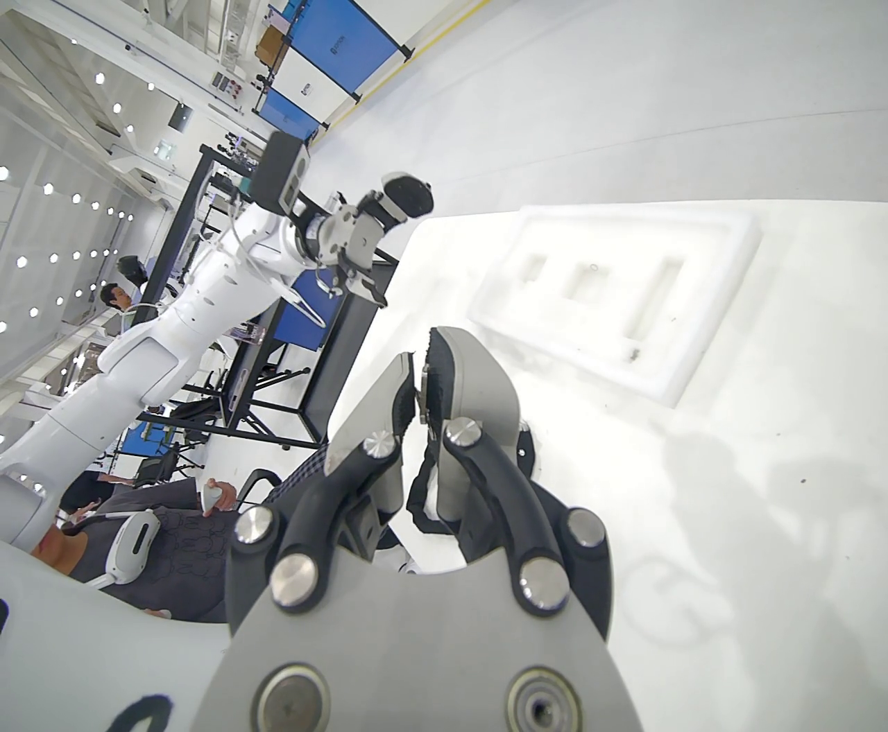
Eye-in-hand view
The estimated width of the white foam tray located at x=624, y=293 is 212 millimetres.
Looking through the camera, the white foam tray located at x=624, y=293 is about 376 millimetres away.
